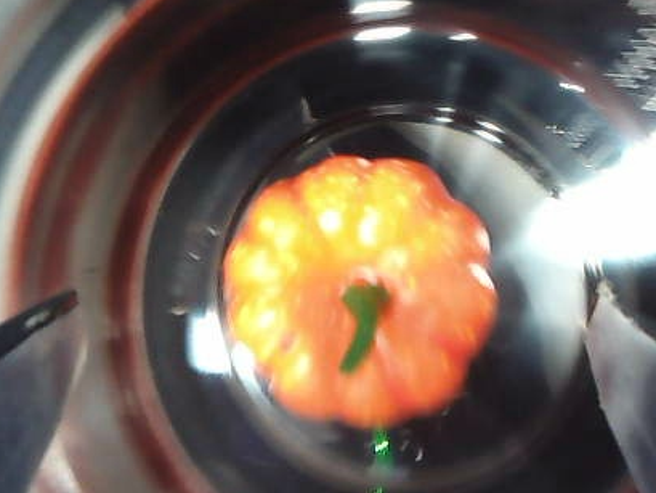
<question>Please find the distance between the orange pumpkin near (363, 297) and the gripper's fingertips. Give it in centimeters. Leave out the unit.</question>
<answer>5.8</answer>
